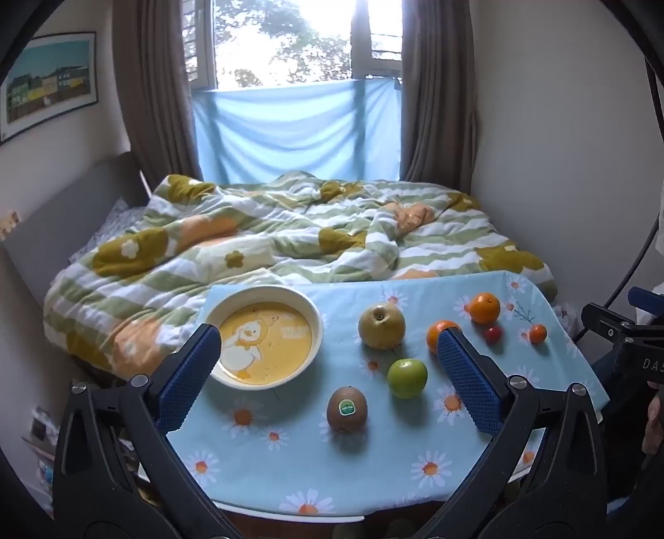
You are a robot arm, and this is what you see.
* **nearest to cam (the point at (x=422, y=51)|the point at (x=274, y=261)):** The point at (x=274, y=261)
* **depth to the point at (x=312, y=108):** 136 centimetres
* **estimated depth of the point at (x=334, y=215):** 109 centimetres
